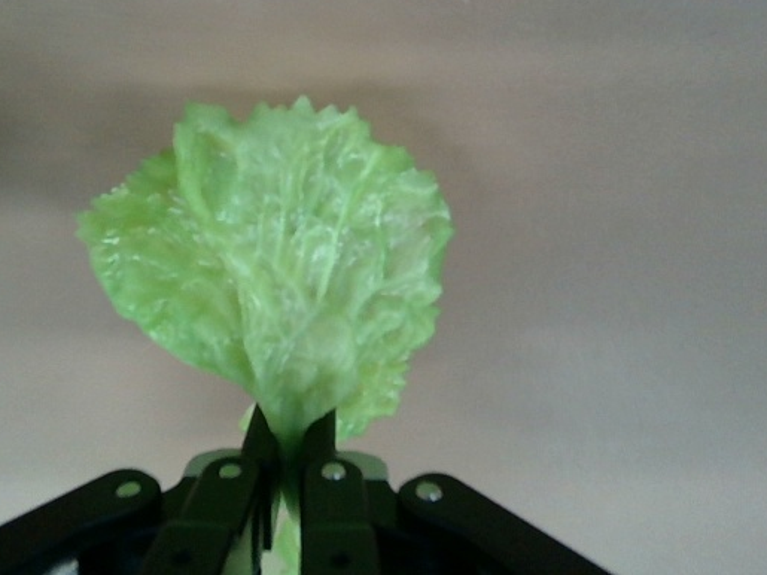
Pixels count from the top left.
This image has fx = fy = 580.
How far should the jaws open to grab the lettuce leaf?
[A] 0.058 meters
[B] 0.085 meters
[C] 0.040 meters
[B] 0.085 meters
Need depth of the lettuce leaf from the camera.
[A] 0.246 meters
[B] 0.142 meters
[B] 0.142 meters
